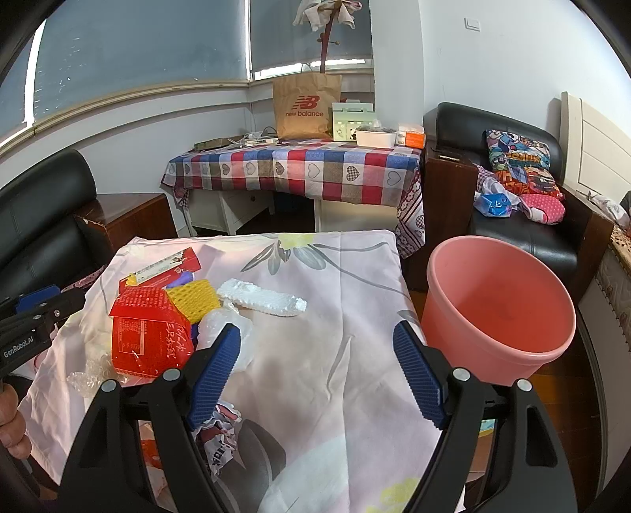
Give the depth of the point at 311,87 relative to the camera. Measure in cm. 105.0cm
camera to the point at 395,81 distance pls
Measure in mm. 1034mm
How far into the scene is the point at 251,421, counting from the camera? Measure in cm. 16.0cm
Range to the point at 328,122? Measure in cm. 112.6cm
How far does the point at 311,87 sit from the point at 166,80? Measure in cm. 83.6cm
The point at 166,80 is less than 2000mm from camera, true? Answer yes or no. Yes
